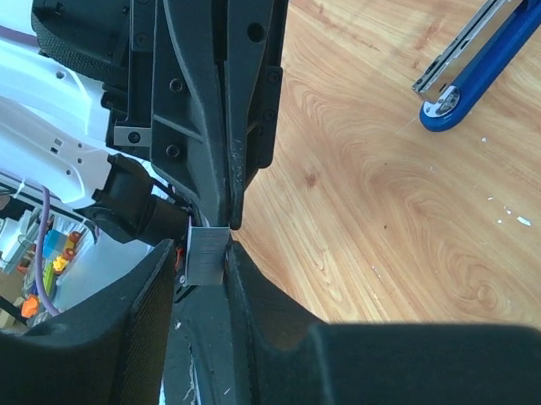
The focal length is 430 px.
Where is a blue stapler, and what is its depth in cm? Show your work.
Location: (461, 72)
Edge pixels: (476, 13), (518, 49)
Size in the image = √((518 - 476)² + (49 - 13)²) = 55 px
True size ≈ 4.0 cm
Depth = focal length × true size / size in the image = 430 × 4.0 / 55 = 31.3 cm
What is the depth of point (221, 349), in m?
0.422
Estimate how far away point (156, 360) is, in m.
0.100
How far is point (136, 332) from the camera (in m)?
0.077
